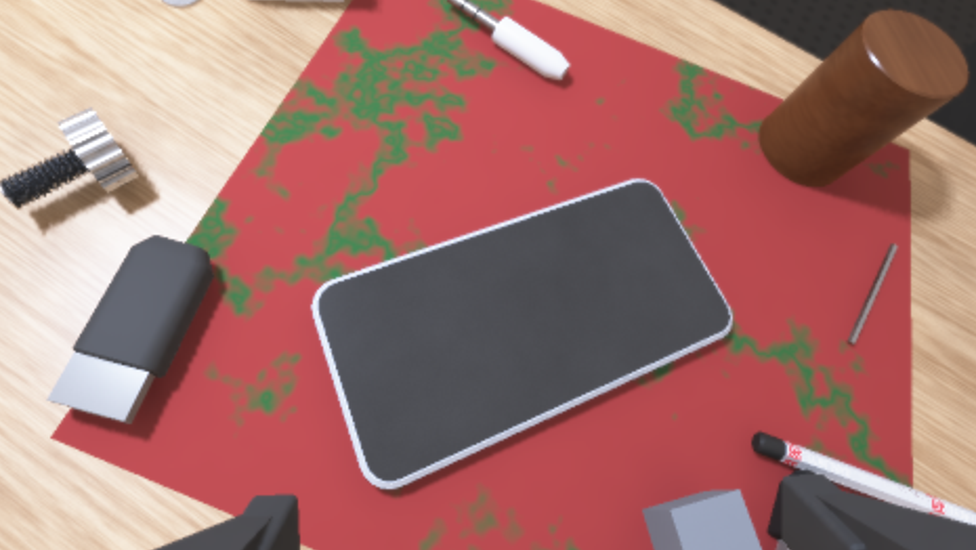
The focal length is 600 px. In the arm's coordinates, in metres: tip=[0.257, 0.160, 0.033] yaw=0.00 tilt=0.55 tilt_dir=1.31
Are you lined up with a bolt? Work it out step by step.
Bolt: at (68, 166)
Where the gripper would land: (457, 511)
Gap right in the picture ≈ -0.135 m
Gap up in the picture ≈ 0.109 m
Picture right, in the arm's axes = (cos(yaw), sin(yaw)) = (cos(0.00), sin(0.00)) = (1.000, 0.000)
Picture up, in the arm's axes = (-sin(yaw), cos(yaw)) = (0.000, 1.000)
Move = gap right × picture right + gap up × picture up = -0.135 × (1.000, 0.000) + 0.109 × (0.000, 1.000) = (-0.135, 0.109) m
Goal = tip + move = (0.257, 0.160) + (-0.135, 0.109) = (0.122, 0.269) m
Length of the move = √((-0.135)² + 0.109²) = 0.174 m
Lined up (within 0.02 m)? 0.174 ≥ 0.02, so no
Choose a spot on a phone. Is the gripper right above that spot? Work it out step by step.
Phone: at (511, 326)
Where the gripper would land: (457, 511)
Gap right in the picture ≈ 0.019 m
Gap up in the picture ≈ 0.057 m
Picture right, in the arm's axes = (cos(yaw), sin(yaw)) = (cos(0.00), sin(0.00)) = (1.000, 0.000)
Picture up, in the arm's axes = (-sin(yaw), cos(yaw)) = (0.000, 1.000)
Move = gap right × picture right + gap up × picture up = 0.019 × (1.000, 0.000) + 0.057 × (0.000, 1.000) = (0.019, 0.057) m
Goal = tip + move = (0.257, 0.160) + (0.019, 0.057) = (0.276, 0.217) m
Length of the move = √(0.019² + 0.057²) = 0.060 m
Lined up (within 0.02 m)? 0.060 ≥ 0.02, so no
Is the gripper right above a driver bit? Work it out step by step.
Driver bit: at (872, 294)
Where the gripper would land: (457, 511)
Gap right in the picture ≈ 0.178 m
Gap up in the picture ≈ 0.074 m
Picture right, in the arm's axes = (cos(yaw), sin(yaw)) = (cos(0.00), sin(0.00)) = (1.000, 0.000)
Picture up, in the arm's axes = (-sin(yaw), cos(yaw)) = (0.000, 1.000)
Move = gap right × picture right + gap up × picture up = 0.178 × (1.000, 0.000) + 0.074 × (0.000, 1.000) = (0.178, 0.074) m
Goal = tip + move = (0.257, 0.160) + (0.178, 0.074) = (0.435, 0.234) m
Length of the move = √(0.178² + 0.074²) = 0.193 m
Lined up (within 0.02 m)? 0.193 ≥ 0.02, so no
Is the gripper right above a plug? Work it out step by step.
Plug: at (135, 328)
Where the gripper would land: (457, 511)
Gap right in the picture ≈ -0.102 m
Gap up in the picture ≈ 0.054 m
Picture right, in the arm's axes = (cos(yaw), sin(yaw)) = (cos(0.00), sin(0.00)) = (1.000, 0.000)
Picture up, in the arm's axes = (-sin(yaw), cos(yaw)) = (0.000, 1.000)
Move = gap right × picture right + gap up × picture up = -0.102 × (1.000, 0.000) + 0.054 × (0.000, 1.000) = (-0.102, 0.054) m
Goal = tip + move = (0.257, 0.160) + (-0.102, 0.054) = (0.155, 0.214) m
Length of the move = √((-0.102)² + 0.054²) = 0.115 m
Lined up (within 0.02 m)? 0.115 ≥ 0.02, so no
